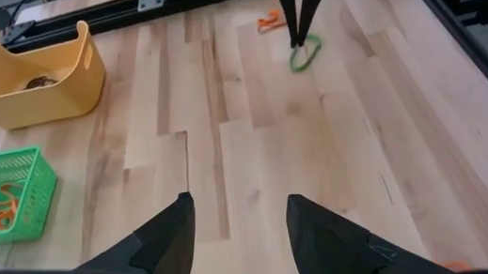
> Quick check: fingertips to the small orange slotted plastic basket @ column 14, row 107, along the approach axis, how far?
32.9 cm
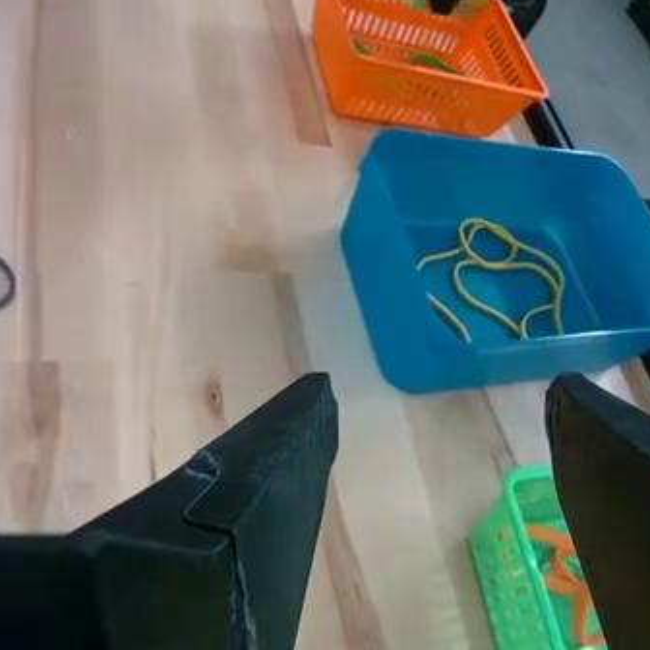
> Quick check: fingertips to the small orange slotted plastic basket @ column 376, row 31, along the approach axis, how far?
41.2 cm
